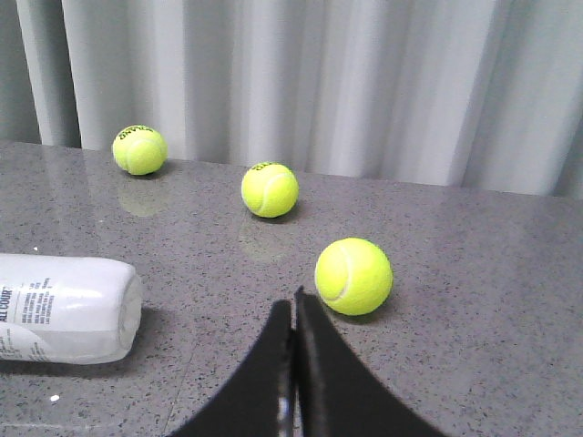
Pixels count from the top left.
Camera distance of the surface at <347, 41> in inches? Answer in JSON.
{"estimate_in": 23.8}
what depth is the surface at <86, 335> at
Give it in inches. Answer in JSON.
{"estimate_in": 11.5}
What's the camera's distance to the surface at <567, 383> in inches? Answer in JSON.
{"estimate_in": 13.8}
Give the depth of the surface at <236, 285> relative to the camera. Give it in inches. Answer in JSON.
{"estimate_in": 16.7}
depth of the surface at <218, 306>
Give it in inches. Answer in JSON.
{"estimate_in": 15.6}
How much extra depth does the surface at <145, 241> have over the surface at <484, 394> in inches? Answer in JSON.
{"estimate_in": 5.6}
